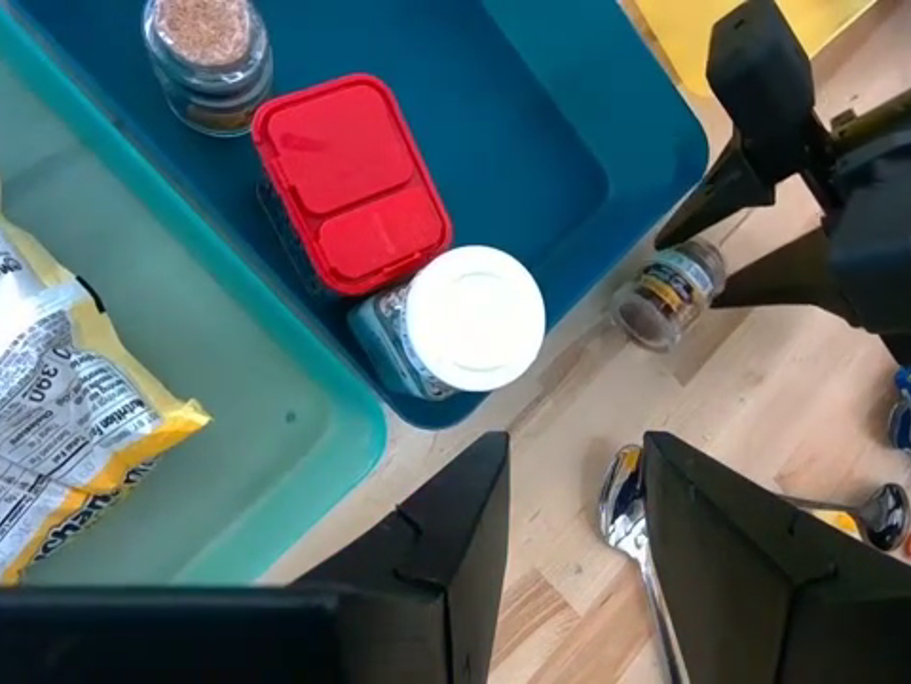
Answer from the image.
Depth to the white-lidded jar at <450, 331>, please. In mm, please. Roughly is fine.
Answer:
180mm from the camera.
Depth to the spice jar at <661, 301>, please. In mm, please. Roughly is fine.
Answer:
306mm from the camera.
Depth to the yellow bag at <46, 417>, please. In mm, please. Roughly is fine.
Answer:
191mm from the camera.
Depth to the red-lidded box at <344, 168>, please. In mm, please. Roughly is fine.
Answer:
193mm from the camera.
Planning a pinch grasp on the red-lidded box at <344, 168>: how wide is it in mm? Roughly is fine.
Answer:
Approximately 46mm.
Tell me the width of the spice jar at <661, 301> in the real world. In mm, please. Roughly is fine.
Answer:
The spice jar at <661, 301>: about 36mm.
